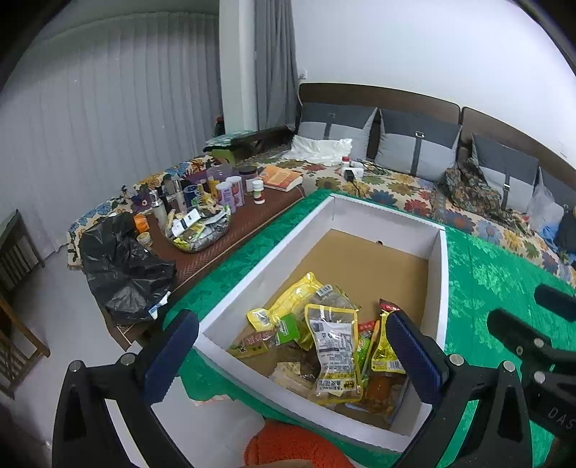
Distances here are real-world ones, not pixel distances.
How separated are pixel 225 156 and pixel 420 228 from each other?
4.711 ft

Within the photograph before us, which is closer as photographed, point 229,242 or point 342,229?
point 342,229

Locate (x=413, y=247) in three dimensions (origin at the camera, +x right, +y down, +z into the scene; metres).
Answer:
(0.313, 0.002, 0.508)

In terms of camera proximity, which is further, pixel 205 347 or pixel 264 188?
pixel 264 188

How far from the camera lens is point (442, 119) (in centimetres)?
106.5

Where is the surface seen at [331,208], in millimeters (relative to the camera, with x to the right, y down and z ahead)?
(105, -101, 572)

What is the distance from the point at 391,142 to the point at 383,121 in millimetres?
178

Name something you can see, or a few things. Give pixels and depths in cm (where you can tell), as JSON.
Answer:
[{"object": "clear bowl-shaped tray", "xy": [202, 234]}, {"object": "white box", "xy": [441, 273], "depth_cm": 33.4}, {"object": "crumpled black plastic bag", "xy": [122, 266], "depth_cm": 48.6}, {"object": "snacks", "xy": [324, 334], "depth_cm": 30.4}, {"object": "low brown table", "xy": [223, 252]}, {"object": "sofa bed", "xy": [403, 187], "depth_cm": 106.7}]

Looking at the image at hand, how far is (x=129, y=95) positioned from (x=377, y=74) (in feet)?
8.885

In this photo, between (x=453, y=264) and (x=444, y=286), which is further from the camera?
(x=453, y=264)

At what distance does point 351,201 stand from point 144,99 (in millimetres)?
2952

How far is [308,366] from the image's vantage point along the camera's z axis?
0.989 ft

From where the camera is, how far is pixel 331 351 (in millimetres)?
288

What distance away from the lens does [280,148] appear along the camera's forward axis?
5.498ft

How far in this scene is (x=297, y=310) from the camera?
1.203 feet

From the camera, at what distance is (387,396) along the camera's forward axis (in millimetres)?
257

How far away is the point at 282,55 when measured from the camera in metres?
1.344

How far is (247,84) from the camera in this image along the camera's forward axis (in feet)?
4.697
